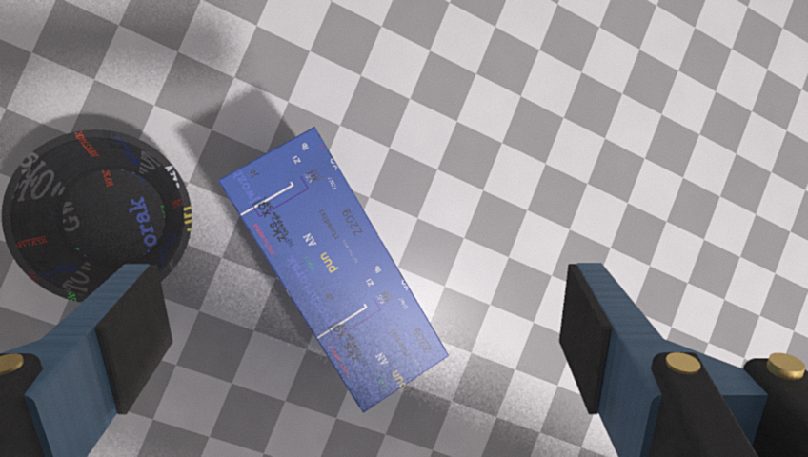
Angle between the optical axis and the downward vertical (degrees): 13
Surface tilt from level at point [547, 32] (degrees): 0
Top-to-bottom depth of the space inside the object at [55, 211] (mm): 32
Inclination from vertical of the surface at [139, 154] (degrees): 25
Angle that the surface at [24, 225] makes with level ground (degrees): 65
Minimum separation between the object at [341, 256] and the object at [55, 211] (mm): 22
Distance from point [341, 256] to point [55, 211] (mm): 188
